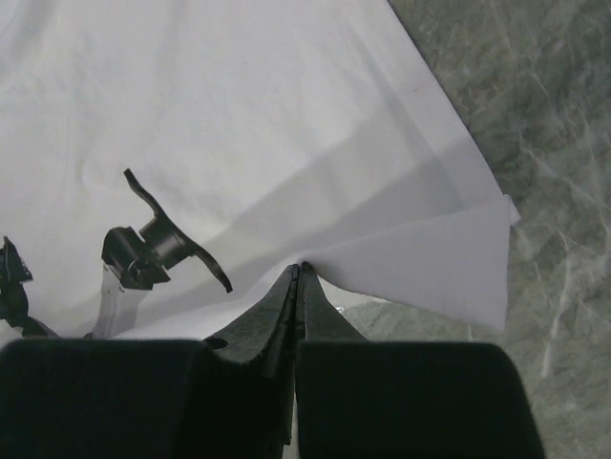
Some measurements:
**What's the distance to the point at <188, 249> from the camera position? [cm]**
Approximately 29.1 cm.

**Give the depth of the point at <345, 217> relative to the camera. [cm]**
Approximately 24.2 cm.

**Distance from the point at <335, 124> to the point at <285, 315>? [cm]**
Approximately 15.6 cm.

**What's the camera depth reading for the point at <100, 31>? [cm]**
Approximately 25.3 cm.

**which one is more distant the point at <240, 337> or the point at <408, 179>**
The point at <408, 179>.

